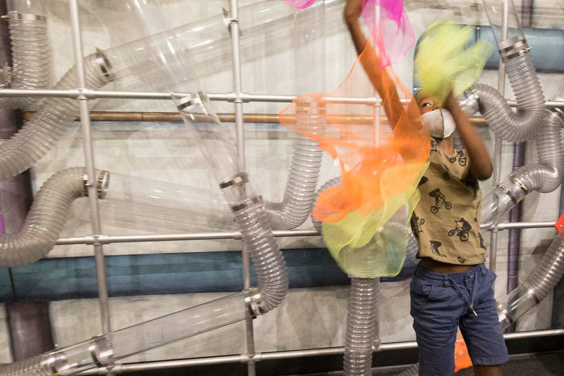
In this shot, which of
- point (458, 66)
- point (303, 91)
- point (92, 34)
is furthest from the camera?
point (92, 34)

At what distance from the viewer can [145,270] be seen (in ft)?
6.15

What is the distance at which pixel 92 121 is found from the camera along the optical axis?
1762 millimetres

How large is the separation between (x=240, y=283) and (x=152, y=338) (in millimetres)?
447

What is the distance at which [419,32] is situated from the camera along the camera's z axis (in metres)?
1.86

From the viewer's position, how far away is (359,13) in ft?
3.68

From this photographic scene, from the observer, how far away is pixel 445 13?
1.89m

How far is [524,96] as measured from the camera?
167 centimetres

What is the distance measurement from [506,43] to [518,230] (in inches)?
33.9

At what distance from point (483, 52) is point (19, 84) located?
1383 mm

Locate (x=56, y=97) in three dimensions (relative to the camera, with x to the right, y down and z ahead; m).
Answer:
(-0.72, -0.29, 1.55)

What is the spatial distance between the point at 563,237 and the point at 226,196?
132 centimetres

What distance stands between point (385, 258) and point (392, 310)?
2.36ft

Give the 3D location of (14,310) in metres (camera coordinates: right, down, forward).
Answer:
(-1.06, 0.49, 1.84)

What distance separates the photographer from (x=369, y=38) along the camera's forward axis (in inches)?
46.1

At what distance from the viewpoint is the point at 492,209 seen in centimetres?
174

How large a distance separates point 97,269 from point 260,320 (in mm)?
684

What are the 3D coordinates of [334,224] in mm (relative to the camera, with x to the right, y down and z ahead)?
(148, 103, 1285)

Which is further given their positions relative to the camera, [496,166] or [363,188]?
[496,166]

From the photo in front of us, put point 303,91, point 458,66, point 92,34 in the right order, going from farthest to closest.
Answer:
point 92,34, point 303,91, point 458,66

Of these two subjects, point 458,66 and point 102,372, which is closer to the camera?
point 458,66

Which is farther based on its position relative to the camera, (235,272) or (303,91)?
(235,272)

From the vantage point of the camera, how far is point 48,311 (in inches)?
73.0
